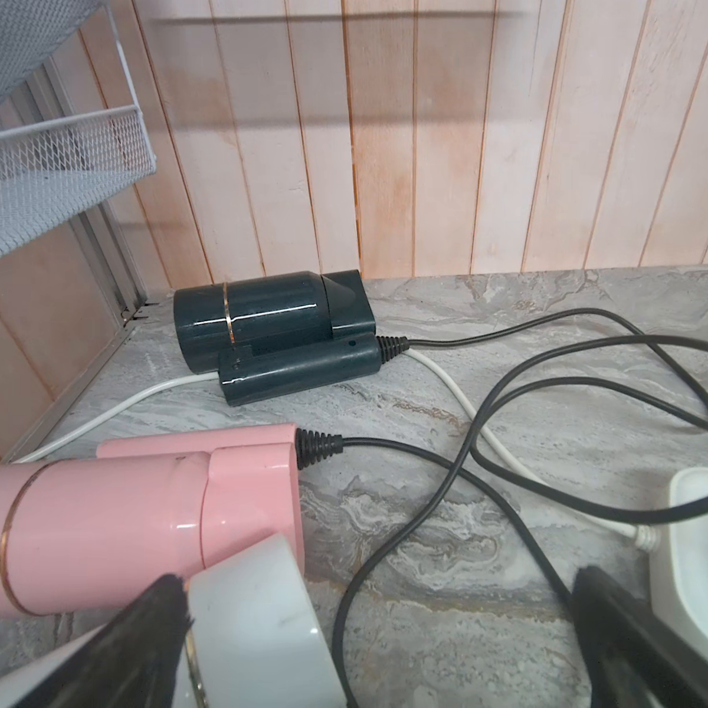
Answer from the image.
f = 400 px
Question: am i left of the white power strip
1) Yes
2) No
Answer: 1

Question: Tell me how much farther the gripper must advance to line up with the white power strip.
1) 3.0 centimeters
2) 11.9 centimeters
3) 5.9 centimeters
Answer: 3

